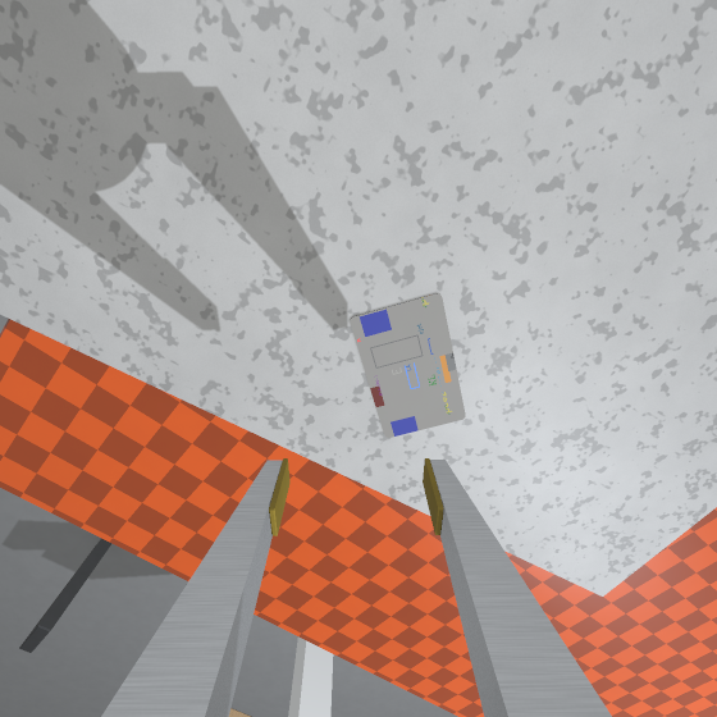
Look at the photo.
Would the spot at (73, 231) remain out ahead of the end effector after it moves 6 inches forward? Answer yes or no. No
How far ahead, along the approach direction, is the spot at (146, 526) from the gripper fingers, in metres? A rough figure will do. Around 0.06 metres
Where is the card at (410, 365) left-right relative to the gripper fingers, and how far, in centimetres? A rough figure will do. Right 3 centimetres
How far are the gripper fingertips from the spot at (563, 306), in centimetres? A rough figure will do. Around 15 centimetres
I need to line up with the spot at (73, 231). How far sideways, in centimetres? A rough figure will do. Left 15 centimetres
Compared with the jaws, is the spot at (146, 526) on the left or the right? Left
